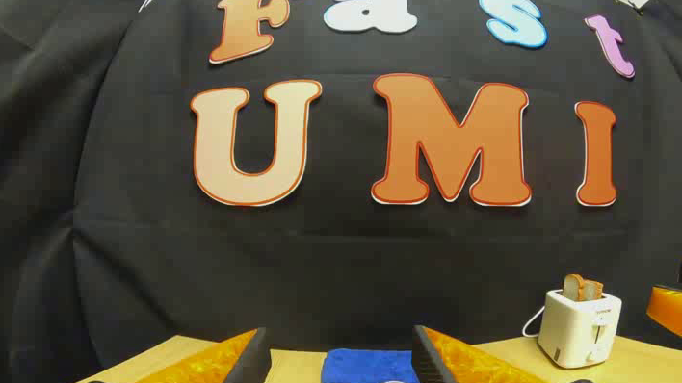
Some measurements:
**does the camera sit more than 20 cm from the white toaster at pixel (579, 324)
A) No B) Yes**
B

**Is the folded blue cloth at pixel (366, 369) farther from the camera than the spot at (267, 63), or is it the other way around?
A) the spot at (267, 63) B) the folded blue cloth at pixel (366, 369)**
A

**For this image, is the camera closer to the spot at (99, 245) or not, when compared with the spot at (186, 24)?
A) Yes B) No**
A

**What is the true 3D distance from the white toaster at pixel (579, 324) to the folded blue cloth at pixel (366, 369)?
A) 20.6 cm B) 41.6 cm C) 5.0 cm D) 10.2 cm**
B

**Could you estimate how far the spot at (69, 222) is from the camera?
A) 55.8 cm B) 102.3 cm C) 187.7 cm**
A

